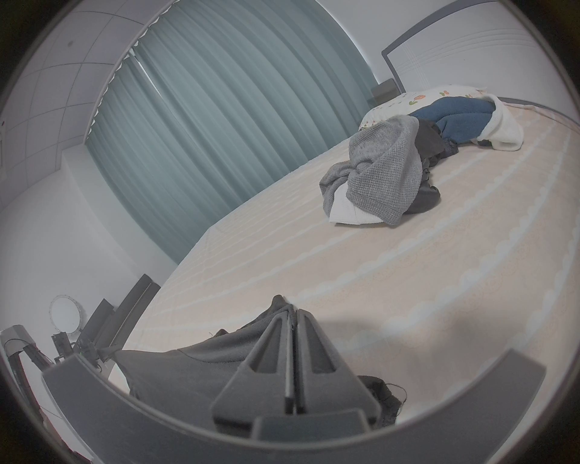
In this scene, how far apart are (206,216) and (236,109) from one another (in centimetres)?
117.7

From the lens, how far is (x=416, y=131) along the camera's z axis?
184 mm

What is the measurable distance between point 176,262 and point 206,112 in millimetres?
2167

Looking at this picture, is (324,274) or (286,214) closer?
(324,274)

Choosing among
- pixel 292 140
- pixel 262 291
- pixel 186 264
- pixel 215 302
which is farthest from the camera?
pixel 292 140

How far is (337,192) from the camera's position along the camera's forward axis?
27.7 cm

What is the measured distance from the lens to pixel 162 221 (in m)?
1.74

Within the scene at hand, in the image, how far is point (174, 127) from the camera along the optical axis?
1.16 metres

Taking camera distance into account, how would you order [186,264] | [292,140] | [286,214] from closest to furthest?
[286,214] → [186,264] → [292,140]

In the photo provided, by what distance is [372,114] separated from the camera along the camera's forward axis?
745 mm

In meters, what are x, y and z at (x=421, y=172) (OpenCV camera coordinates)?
(0.179, -0.081, 0.166)

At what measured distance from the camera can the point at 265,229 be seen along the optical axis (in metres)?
0.47

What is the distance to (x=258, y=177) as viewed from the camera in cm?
145.2

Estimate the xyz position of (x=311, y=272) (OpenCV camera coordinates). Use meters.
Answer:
(0.032, 0.059, 0.223)

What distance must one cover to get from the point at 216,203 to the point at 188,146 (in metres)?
0.67

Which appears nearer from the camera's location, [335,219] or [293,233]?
[335,219]

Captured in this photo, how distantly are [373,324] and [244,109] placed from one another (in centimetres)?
159.3

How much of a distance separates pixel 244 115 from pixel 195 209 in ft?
3.75

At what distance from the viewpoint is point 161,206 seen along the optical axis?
5.326 ft

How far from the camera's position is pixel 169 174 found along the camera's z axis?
4.650ft

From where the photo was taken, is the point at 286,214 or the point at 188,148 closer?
the point at 286,214

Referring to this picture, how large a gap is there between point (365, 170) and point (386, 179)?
0.093 ft

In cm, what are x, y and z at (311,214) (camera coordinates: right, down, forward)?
(5.3, -4.1, 36.7)
